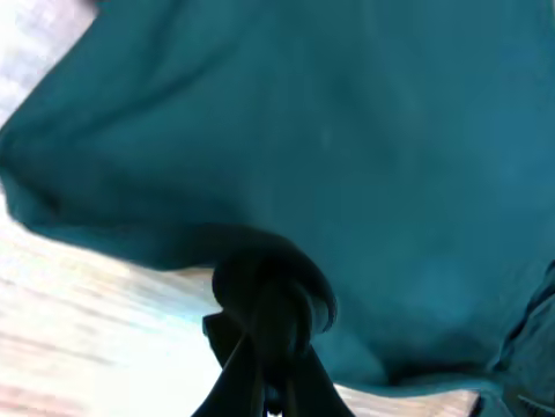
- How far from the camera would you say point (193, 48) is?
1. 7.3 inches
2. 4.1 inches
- 1. 7.3 inches
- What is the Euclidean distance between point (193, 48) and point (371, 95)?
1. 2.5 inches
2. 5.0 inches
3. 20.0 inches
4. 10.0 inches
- 2. 5.0 inches
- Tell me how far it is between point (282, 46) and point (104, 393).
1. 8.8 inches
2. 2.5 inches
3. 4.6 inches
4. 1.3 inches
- 1. 8.8 inches
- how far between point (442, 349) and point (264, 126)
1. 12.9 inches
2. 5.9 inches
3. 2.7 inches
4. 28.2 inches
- 1. 12.9 inches
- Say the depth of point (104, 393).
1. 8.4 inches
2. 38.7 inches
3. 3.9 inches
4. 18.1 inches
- 1. 8.4 inches
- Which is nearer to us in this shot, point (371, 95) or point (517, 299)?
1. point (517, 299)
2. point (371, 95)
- 2. point (371, 95)
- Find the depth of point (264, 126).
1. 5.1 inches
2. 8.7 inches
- 2. 8.7 inches
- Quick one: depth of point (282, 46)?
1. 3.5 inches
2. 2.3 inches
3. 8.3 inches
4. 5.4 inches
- 3. 8.3 inches
